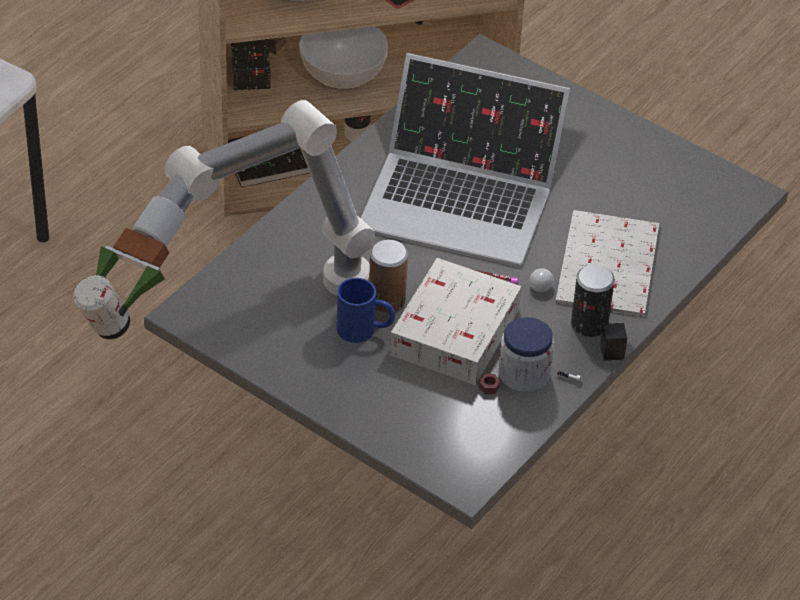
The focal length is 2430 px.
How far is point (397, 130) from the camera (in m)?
4.527
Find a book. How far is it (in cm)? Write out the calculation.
Position in the image: (611, 252)
Opposite edges: (564, 256), (651, 270)
Apparent size = sqrt((651 - 564)^2 + (270 - 256)^2) = 88 px
True size: about 15.7 cm
Distance from the camera = focal length * true size / apparent size = 2430 * 15.7 / 88 = 433.5 cm
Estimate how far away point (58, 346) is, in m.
5.169
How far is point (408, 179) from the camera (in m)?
4.491
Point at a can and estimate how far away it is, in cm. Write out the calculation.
Position in the image: (389, 273)
Opposite edges: (386, 301), (389, 240)
Apparent size = sqrt((389 - 386)^2 + (301 - 240)^2) = 61 px
True size: about 10.8 cm
Distance from the camera = focal length * true size / apparent size = 2430 * 10.8 / 61 = 430.2 cm
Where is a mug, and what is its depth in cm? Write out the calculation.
Position in the image: (359, 310)
Opposite edges: (366, 280), (366, 339)
Apparent size = 339 - 280 = 59 px
True size: about 10.3 cm
Distance from the camera = focal length * true size / apparent size = 2430 * 10.3 / 59 = 424.2 cm
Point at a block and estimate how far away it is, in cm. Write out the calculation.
Position in the image: (613, 341)
Opposite edges: (613, 323), (613, 359)
Apparent size = 359 - 323 = 36 px
True size: about 6.4 cm
Distance from the camera = focal length * true size / apparent size = 2430 * 6.4 / 36 = 432.0 cm
